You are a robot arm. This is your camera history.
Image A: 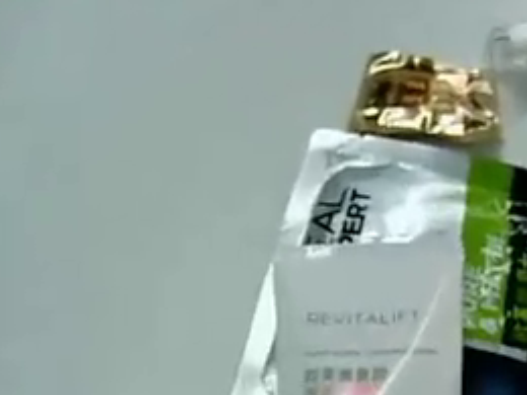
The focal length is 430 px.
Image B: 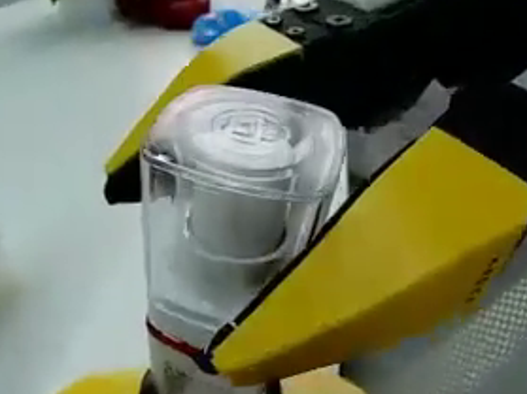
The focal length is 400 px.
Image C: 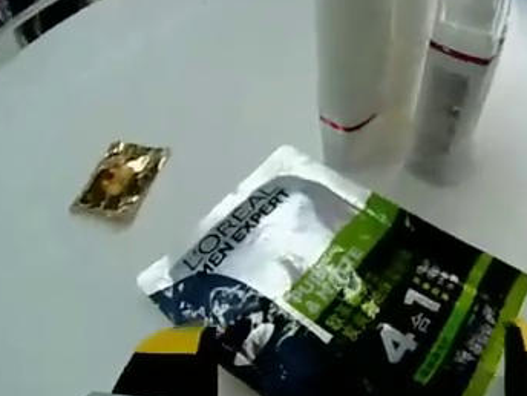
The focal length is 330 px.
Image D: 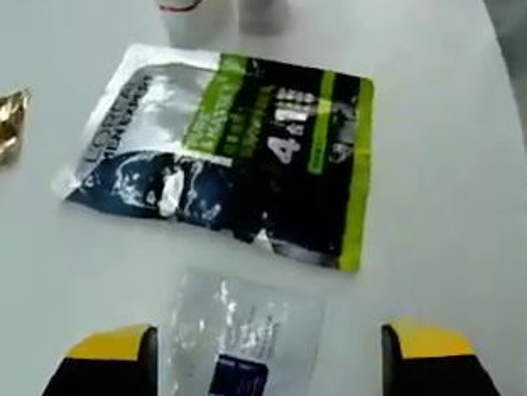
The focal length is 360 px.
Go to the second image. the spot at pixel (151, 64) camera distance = 62.8 centimetres
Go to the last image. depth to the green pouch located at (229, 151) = 17.5 centimetres
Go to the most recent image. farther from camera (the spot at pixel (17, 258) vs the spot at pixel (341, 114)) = the spot at pixel (341, 114)
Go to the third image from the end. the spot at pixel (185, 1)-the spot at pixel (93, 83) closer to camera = the spot at pixel (93, 83)
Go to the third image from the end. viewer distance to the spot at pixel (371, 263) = 4.9 centimetres
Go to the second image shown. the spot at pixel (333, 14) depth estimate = 8.7 centimetres
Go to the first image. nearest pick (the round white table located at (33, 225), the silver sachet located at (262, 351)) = the silver sachet
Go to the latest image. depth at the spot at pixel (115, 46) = 21.6 centimetres
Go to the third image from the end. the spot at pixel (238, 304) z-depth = 6.5 centimetres
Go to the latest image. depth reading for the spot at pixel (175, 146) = 17.5 centimetres
